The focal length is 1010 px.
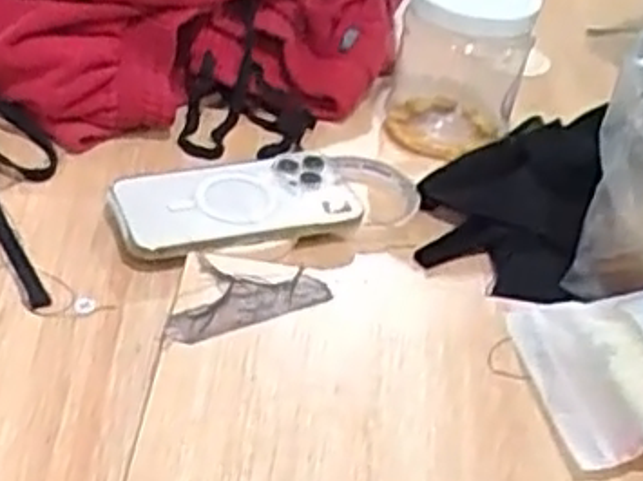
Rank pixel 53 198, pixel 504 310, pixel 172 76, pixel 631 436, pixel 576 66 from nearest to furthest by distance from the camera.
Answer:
pixel 631 436, pixel 504 310, pixel 53 198, pixel 172 76, pixel 576 66

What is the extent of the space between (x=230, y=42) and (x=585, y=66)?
15.51 inches

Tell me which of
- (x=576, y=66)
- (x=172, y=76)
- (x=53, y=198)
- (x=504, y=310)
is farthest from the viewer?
(x=576, y=66)

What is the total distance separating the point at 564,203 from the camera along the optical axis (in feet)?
2.281

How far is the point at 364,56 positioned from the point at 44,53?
25.2cm

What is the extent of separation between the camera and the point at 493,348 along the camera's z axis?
22.25 inches

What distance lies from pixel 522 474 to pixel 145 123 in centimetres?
39.6

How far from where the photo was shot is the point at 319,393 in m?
0.519

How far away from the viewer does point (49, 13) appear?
71.9cm

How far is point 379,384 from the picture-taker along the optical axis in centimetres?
53.2

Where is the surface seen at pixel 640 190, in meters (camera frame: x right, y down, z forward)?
(0.188, -0.030, 0.626)

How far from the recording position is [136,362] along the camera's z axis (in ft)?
1.870

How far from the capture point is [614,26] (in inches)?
39.25

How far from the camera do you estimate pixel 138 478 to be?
466mm

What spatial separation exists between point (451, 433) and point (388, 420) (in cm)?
3.1

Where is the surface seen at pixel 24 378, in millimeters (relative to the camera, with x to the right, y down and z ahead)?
(-166, 78, 556)

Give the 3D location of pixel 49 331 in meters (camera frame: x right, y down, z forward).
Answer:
(-0.161, 0.055, 0.590)

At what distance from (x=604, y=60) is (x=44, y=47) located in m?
0.548

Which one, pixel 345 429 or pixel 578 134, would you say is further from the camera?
pixel 578 134

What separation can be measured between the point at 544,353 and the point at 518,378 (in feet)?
0.063

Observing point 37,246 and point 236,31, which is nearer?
point 37,246

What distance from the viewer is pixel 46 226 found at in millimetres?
664

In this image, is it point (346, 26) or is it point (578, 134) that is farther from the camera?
point (346, 26)
